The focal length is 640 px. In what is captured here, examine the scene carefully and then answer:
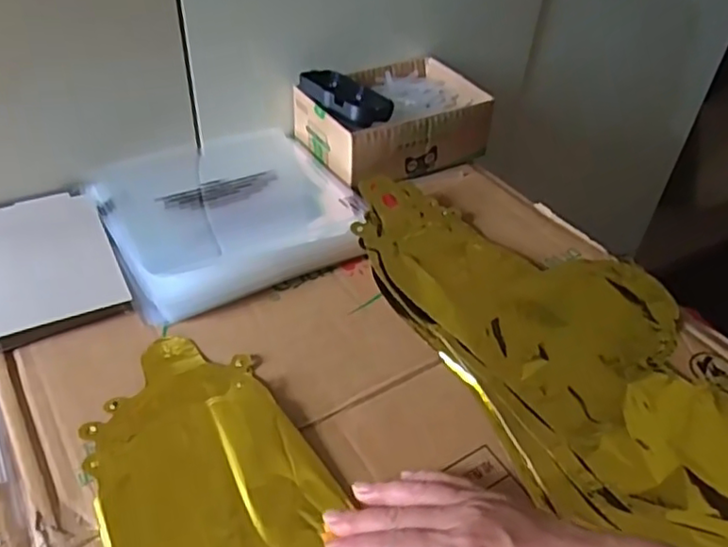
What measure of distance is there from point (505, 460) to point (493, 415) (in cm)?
3.5

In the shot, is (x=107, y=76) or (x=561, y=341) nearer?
(x=561, y=341)

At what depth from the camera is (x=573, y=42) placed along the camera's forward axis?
136.6cm

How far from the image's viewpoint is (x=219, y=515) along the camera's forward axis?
0.40 m

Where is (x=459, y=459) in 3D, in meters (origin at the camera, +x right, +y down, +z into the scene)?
(0.066, 0.128, 0.436)

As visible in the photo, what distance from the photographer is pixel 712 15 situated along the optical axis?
1177 millimetres

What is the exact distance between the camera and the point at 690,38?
123.0 cm

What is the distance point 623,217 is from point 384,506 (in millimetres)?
1218

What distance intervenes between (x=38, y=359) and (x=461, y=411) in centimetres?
32.3

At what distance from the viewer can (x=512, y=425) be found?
0.45 m

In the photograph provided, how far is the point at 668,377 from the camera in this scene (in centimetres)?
49.5

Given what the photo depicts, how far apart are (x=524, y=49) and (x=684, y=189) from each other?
0.74 meters

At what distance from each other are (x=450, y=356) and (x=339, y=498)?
148 mm

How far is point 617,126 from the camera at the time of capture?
1372 mm

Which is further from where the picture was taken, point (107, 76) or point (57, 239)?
point (107, 76)

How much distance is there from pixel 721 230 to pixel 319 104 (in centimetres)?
118.6

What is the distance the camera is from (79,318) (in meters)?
0.52

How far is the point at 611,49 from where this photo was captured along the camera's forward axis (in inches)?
52.32

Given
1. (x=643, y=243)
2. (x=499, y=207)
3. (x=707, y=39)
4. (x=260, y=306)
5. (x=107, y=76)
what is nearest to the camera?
(x=260, y=306)

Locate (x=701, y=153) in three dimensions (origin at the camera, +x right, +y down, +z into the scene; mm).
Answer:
(714, -255, 1353)

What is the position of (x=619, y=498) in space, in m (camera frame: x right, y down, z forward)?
(0.170, 0.150, 0.423)

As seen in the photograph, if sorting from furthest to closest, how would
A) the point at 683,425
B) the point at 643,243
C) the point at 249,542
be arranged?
the point at 643,243 → the point at 683,425 → the point at 249,542

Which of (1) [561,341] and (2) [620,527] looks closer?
(2) [620,527]
